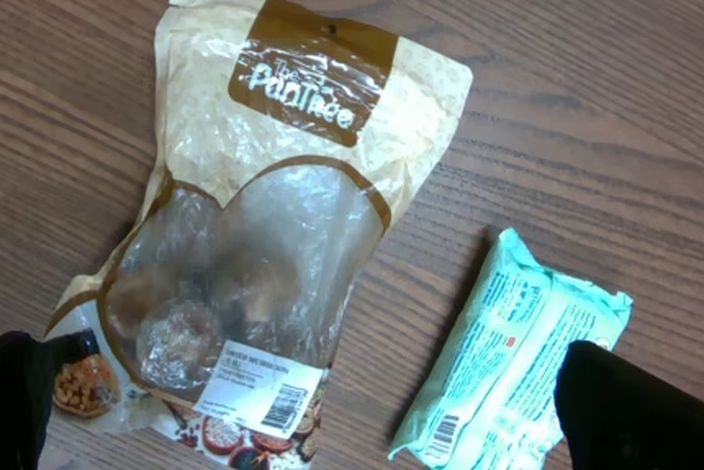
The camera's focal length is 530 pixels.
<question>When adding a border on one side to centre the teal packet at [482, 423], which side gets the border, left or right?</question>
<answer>right</answer>
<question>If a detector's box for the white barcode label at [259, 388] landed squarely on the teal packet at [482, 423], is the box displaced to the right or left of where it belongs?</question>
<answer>right</answer>
